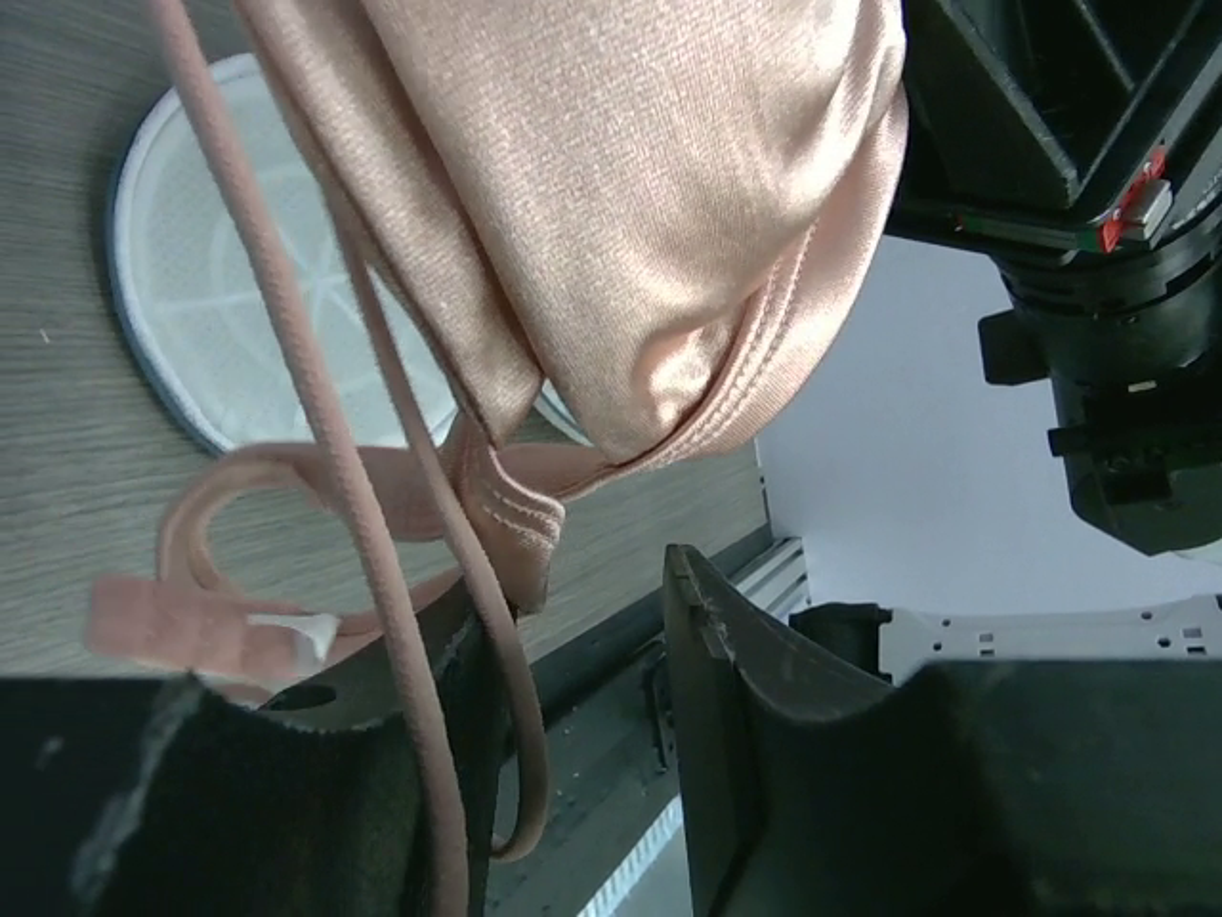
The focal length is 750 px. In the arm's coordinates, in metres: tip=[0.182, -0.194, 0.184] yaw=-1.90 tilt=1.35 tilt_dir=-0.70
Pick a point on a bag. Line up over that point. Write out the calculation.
Bag: at (621, 201)
Where the gripper would land: (132, 595)
Error right in the image: about -0.062 m, ignoring height (the point only appears right of the landing spot because of the viewpoint)
Error up in the image: about 0.030 m
Image right, in the arm's axes = (cos(yaw), sin(yaw)) = (cos(-1.90), sin(-1.90)) = (-0.323, -0.946)
Image up, in the arm's axes = (-sin(yaw), cos(yaw)) = (0.946, -0.323)
Move = error right * image right + error up * image up = -0.062 * (-0.323, -0.946) + 0.030 * (0.946, -0.323) = (0.048, 0.049) m
New position = tip + move = (0.182, -0.194) + (0.048, 0.049) = (0.230, -0.145) m
Length of the move = sqrt(0.048^2 + 0.049^2) = 0.069 m
Lined up before the move (within 0.02 m)? 0.069 >= 0.02, so no
